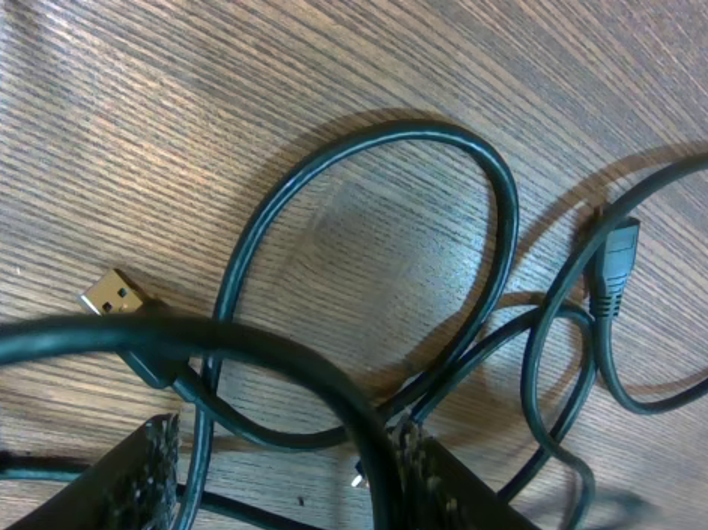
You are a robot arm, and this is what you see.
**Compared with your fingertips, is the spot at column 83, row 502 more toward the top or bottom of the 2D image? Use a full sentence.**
The spot at column 83, row 502 is nearer the bottom of the 2D image than the fingertips.

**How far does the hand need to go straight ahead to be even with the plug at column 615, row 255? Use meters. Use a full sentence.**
The plug at column 615, row 255 lies ahead of the gripper tips, along the gripper axis, by 0.088 m.

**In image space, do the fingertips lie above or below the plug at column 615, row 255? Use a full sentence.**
In the image, the fingertips are below the plug at column 615, row 255.

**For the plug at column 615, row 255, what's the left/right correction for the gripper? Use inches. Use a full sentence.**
The off-center distance of the plug at column 615, row 255 from the gripper centerline is 4.6 in right.

